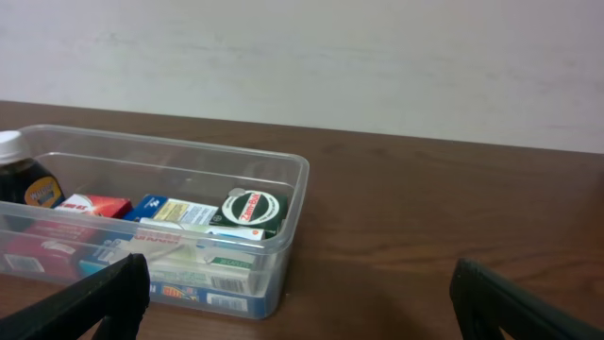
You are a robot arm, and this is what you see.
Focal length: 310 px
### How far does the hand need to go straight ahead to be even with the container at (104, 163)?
About 25cm, forward only.

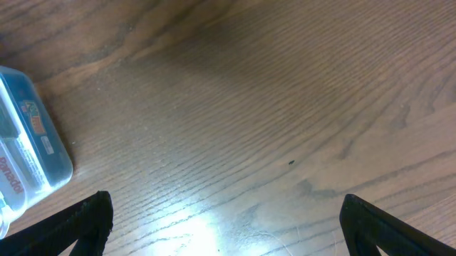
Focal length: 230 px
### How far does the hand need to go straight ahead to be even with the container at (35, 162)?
About 8cm, forward only.

